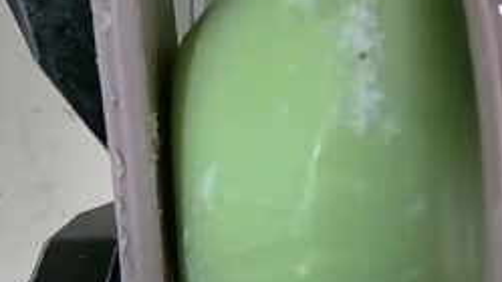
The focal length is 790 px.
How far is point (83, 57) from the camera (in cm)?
6.4
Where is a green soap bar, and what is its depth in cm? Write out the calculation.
Location: (325, 146)
Endpoints: (179, 223), (480, 201)
Size in pixels = √((480 − 179)² + (223 − 201)²) = 302 px
Physical size ≈ 2.2 cm
Distance = focal length × physical size / size in pixels = 790 × 2.2 / 302 = 5.8 cm
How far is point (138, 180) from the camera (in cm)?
6.0
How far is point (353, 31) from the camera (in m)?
0.055
